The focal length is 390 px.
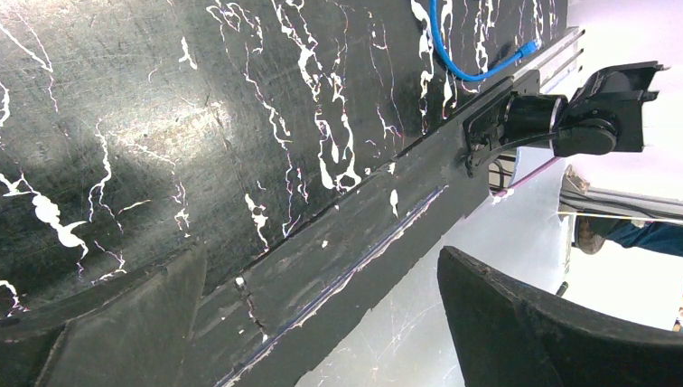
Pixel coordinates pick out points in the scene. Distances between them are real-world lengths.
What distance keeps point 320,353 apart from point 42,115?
0.845 feet

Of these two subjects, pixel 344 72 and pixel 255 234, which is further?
pixel 344 72

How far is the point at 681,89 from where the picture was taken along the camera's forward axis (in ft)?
1.162

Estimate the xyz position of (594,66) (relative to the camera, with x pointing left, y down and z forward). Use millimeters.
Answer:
(-422, -212, 668)

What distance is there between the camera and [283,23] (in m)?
0.242

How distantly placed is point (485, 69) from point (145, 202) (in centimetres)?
38.6

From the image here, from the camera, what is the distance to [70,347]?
68mm

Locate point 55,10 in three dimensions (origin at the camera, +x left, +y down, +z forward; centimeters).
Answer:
(12.0, -7.7, 16.0)

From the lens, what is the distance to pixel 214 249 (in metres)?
0.234

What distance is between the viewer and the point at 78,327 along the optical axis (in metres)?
0.070

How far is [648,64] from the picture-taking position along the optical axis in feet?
1.294

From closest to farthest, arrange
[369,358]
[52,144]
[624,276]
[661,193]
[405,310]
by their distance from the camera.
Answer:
[52,144], [369,358], [405,310], [661,193], [624,276]

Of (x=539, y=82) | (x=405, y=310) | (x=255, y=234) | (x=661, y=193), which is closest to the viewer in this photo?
(x=255, y=234)

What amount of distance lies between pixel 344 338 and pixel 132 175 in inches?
9.12

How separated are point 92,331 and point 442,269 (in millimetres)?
112

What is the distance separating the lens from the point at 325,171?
292 millimetres

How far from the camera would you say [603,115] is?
394 mm

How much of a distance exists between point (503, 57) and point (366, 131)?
0.256 m

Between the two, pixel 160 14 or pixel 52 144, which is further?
pixel 160 14

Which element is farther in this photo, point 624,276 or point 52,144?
point 624,276

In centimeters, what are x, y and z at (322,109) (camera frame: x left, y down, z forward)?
(1.3, -5.9, 27.9)

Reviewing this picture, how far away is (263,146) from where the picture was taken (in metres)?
0.248

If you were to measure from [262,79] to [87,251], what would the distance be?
0.444 feet
